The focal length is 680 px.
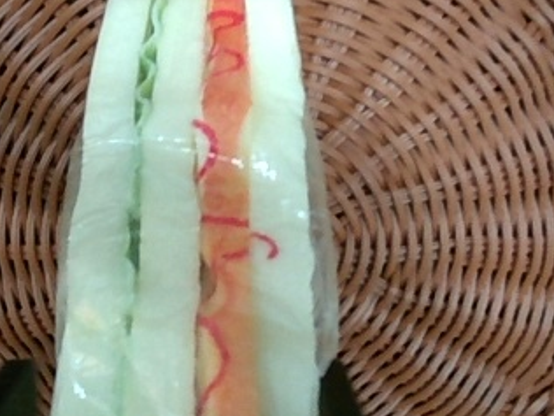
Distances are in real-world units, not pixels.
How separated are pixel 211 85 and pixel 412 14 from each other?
3.35 inches

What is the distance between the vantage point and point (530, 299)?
0.736ft

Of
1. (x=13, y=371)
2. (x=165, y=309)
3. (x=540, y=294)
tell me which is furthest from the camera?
(x=540, y=294)

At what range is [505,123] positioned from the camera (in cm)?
20.8

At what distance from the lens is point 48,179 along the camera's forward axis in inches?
8.26

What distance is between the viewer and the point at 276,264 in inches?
5.06

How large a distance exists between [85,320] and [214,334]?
23 millimetres

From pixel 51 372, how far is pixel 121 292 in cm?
12.2

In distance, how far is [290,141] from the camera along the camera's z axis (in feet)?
0.45

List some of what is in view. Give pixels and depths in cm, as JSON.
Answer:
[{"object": "sandwich", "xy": [188, 337], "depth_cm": 11.9}]

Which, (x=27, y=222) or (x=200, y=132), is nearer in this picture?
(x=200, y=132)

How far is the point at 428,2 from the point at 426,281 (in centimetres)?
8.6

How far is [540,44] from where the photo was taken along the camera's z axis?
209mm

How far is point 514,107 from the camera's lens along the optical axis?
0.21m

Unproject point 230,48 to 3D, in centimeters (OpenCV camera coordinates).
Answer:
(-1.0, -3.5, 14.8)

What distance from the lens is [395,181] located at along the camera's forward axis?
21.3 cm

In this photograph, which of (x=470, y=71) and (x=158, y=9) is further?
(x=470, y=71)

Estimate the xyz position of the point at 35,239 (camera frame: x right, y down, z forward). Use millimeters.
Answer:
(-77, 10, 214)
